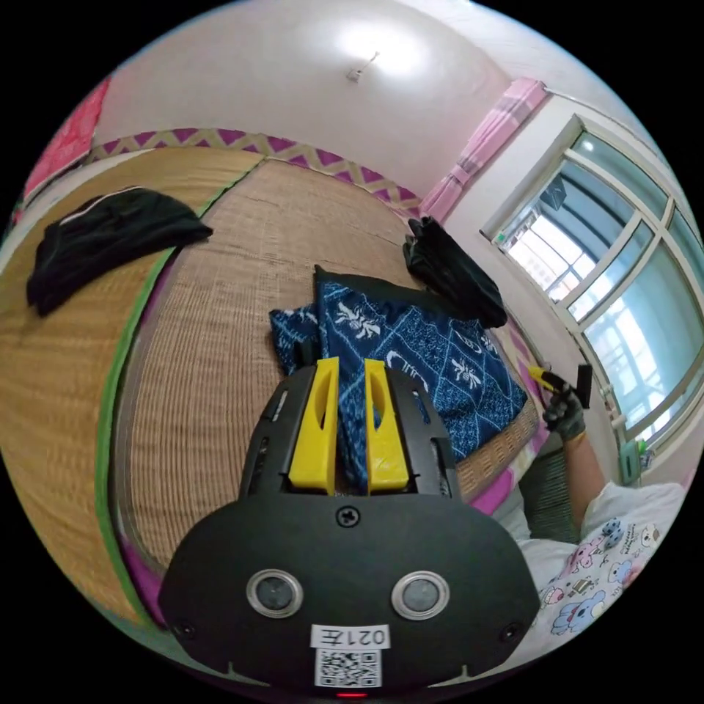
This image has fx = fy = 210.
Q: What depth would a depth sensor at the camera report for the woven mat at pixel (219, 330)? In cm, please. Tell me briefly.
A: The depth is 25.7 cm.
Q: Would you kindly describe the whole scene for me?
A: A gripper with yellow jaws is held over a bed covered with tan mats, where a blue patterned cloth item and some dark folded or crumpled fabrics are lying. A person in a white top with cartoon prints is at the right, wearing a dark glove, near a large window. The walls are pale, with a purple and beige zigzag border running along the bed.
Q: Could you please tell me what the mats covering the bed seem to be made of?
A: They seem to be made of woven straw or a similar plant fibre.
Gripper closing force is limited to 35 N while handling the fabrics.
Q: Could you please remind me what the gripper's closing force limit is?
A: It is 35 N.
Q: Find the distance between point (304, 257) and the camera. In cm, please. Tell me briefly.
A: Somewhere near 45.4 cm.
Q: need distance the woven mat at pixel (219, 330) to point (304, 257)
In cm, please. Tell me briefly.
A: About 29.2 cm apart.
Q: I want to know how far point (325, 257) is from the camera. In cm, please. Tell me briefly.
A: About 50.0 cm.
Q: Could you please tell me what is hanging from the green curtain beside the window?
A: The curtain beside the window is actually pink, and nothing appears to be hanging from it.
